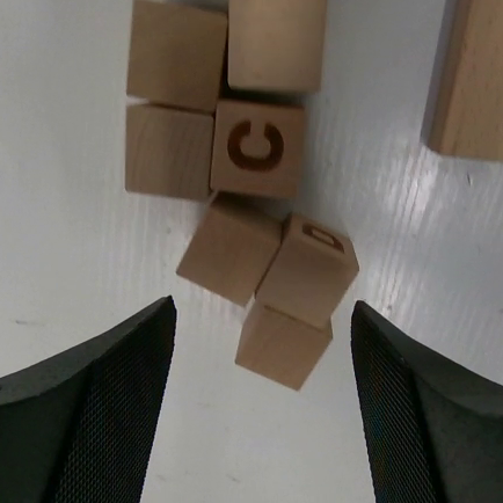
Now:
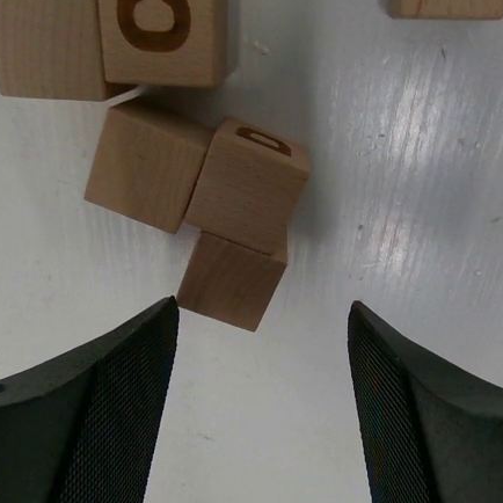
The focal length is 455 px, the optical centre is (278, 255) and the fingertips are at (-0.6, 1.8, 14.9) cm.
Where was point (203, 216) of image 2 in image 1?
[268, 294]
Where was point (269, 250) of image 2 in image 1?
[318, 326]
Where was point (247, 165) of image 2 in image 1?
[308, 257]
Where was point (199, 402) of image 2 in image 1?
[232, 446]
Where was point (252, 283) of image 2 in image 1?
[301, 351]
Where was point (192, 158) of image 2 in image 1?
[268, 250]
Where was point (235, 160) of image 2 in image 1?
[300, 253]
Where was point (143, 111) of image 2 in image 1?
[235, 211]
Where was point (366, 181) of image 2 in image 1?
[399, 270]
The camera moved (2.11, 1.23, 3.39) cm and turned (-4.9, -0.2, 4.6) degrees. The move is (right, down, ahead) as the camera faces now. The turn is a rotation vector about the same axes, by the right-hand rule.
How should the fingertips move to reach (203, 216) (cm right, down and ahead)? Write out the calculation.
In image 1: (268, 294)
Lens distortion: small
Without the rotation = (268, 294) rotated by (4.9, 0.2, -4.6) degrees = (271, 256)
Disparity in x = 271 - 203 = 68 px
Pixels from centre = 271 - 278 = -7 px
Depth = (focal length * move right - pixels from centre * move ahead) / disparity = (455 * 2.11 - (-7) * 3.39) / 68 = (960.05 - (-23.73)) / 68 = 983.78 / 68 = 14.5 cm
Right of the camera = (x - centre x) * depth / focal length = (203 - 278) * 14.5 / 455 = -2.4 cm
Down from the camera = (y - centre y) * depth / focal length = (216 - 255) * 14.5 / 455 = -1.2 cm
From the fingertips = (right, down, depth) - fingertips = (-2.4, -1.2, 14.5) - (-0.6, 1.8, 14.9) = (-1.8, -3.0, -0.4) cm
Between the fingers? no
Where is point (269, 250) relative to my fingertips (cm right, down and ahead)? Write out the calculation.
In image 1: (318, 326)
Lens distortion: small
Without the rotation = (318, 326) rotated by (4.9, 0.2, -4.6) degrees = (323, 283)
Disparity in x = 323 - 269 = 54 px
Pixels from centre = 323 - 278 = 45 px
Depth = (focal length * move right - pixels from centre * move ahead) / disparity = (455 * 2.11 - 45 * 3.39) / 54 = (960.05 - 152.55) / 54 = 807.5 / 54 = 15.0 cm
Right of the camera = (x - centre x) * depth / focal length = (269 - 278) * 15.0 / 455 = -0.3 cm
Down from the camera = (y - centre y) * depth / focal length = (250 - 255) * 15.0 / 455 = -0.2 cm
From the fingertips = (right, down, depth) - fingertips = (-0.3, -0.2, 15.0) - (-0.6, 1.8, 14.9) = (0.3, -2.0, 0.1) cm
Between the fingers? maybe
